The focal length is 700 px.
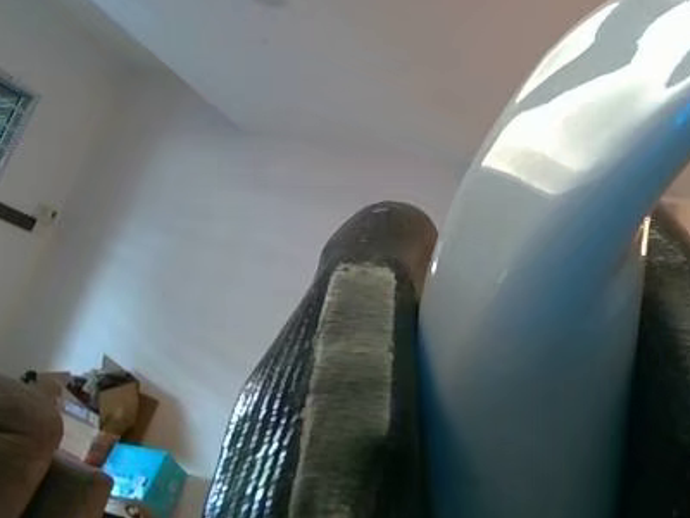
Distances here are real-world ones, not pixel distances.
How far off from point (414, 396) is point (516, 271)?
0.01m

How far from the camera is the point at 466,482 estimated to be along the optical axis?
2.46 inches

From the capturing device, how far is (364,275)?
0.07m

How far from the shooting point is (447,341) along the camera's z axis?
6.2 cm

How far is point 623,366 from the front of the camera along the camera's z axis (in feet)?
0.19

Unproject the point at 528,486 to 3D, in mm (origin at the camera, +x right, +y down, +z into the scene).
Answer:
(16, 20, 61)

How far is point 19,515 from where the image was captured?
91.3 centimetres

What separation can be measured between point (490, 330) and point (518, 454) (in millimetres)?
12

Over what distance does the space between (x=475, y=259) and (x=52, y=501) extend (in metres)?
1.02

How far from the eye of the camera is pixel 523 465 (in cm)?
6.1

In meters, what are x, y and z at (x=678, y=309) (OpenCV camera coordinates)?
(0.030, 0.005, 0.060)

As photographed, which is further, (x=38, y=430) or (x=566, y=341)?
(x=38, y=430)

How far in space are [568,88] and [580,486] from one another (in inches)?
1.44

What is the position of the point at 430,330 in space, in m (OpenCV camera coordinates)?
(0.008, 0.007, 0.064)

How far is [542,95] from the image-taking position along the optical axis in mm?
66

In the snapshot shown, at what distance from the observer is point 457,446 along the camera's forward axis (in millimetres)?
62

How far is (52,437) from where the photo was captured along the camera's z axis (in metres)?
0.94

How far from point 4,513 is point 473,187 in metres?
0.97
